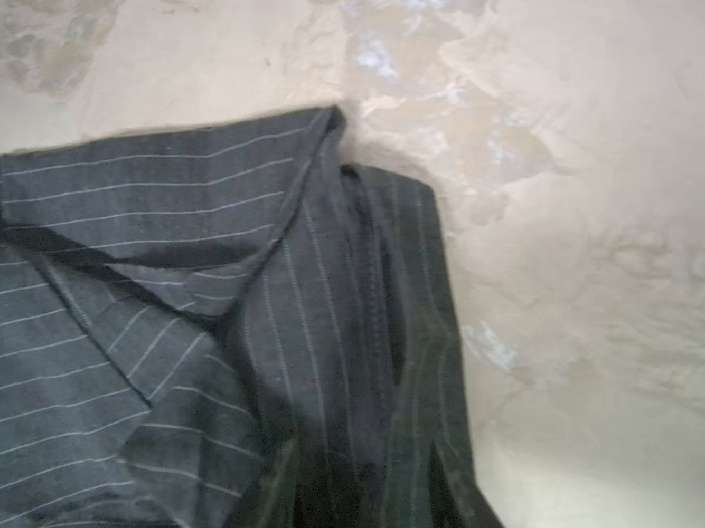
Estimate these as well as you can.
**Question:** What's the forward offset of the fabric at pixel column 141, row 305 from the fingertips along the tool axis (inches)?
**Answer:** 2.3 inches

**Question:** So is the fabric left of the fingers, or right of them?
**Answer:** Left

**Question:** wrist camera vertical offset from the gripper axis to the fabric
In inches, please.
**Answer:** 0.4 inches up

